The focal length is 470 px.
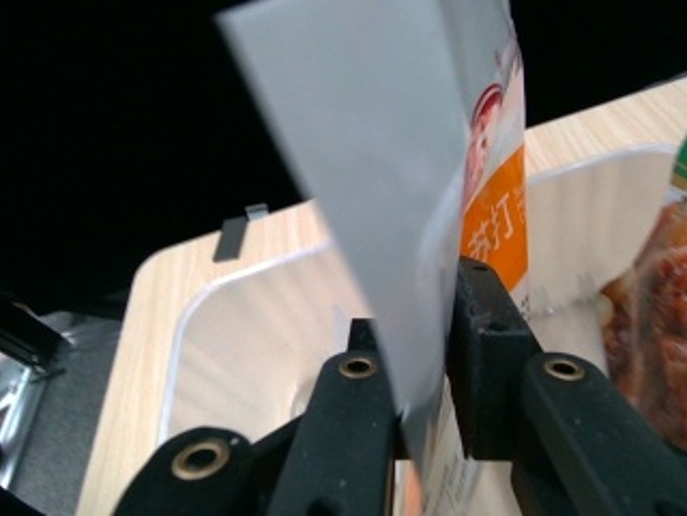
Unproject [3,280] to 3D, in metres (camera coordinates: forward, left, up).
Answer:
(1.112, 0.757, -0.051)

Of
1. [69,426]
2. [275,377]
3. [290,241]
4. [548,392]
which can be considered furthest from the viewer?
[69,426]

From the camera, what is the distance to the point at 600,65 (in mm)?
858

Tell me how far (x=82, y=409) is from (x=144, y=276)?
97.8cm

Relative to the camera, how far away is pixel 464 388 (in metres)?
0.077

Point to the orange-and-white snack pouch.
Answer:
[436,205]

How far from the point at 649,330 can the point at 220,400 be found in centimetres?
18.8

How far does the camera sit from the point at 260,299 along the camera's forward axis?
0.754ft

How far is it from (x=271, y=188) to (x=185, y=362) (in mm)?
752

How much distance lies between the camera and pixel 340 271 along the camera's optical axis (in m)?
0.224

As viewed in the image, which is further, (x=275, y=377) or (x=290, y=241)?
(x=290, y=241)

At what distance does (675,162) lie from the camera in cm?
18.1

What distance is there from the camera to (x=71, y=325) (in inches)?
54.45

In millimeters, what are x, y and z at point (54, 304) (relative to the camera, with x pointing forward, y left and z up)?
(1180, 688, -111)

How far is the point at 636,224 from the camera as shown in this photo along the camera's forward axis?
22.0 cm

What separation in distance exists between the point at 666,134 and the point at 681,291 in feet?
0.694

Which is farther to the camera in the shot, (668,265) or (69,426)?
(69,426)

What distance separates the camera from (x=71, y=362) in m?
1.292
